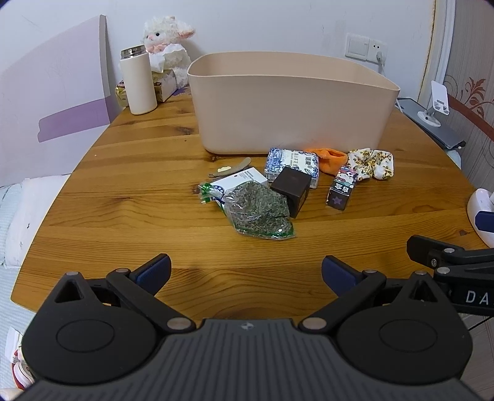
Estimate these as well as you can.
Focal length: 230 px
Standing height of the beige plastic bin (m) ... 0.118
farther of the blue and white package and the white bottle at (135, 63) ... white bottle
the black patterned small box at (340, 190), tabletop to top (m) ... 0.025
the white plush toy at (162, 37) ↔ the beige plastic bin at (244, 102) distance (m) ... 0.450
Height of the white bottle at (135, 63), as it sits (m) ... 0.144
